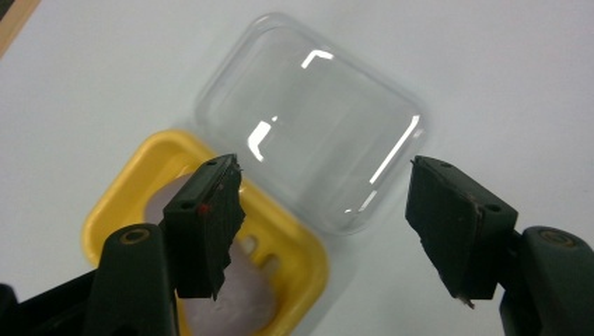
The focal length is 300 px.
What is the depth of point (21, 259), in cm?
22.6
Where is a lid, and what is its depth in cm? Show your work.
Location: (315, 122)
Opposite edges: (224, 63), (386, 181)
Size in the image = √((386 - 224)² + (181 - 63)²) = 200 px
Actual size ≈ 13.5 cm
Depth = focal length × actual size / size in the image = 300 × 13.5 / 200 = 20.2 cm
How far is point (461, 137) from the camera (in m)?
0.182
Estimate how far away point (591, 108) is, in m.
0.171
